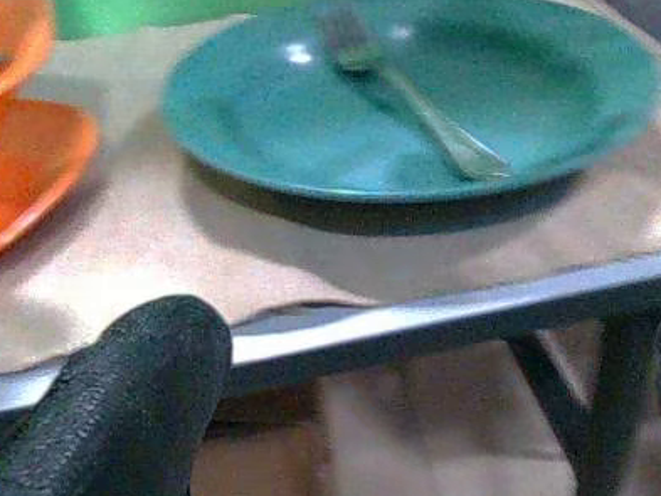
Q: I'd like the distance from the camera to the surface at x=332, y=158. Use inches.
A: 12.0
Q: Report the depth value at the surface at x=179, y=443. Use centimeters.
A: 8.2
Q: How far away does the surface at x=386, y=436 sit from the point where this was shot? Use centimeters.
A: 92.8
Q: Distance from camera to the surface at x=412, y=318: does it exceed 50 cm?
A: No
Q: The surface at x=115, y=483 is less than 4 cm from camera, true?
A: No
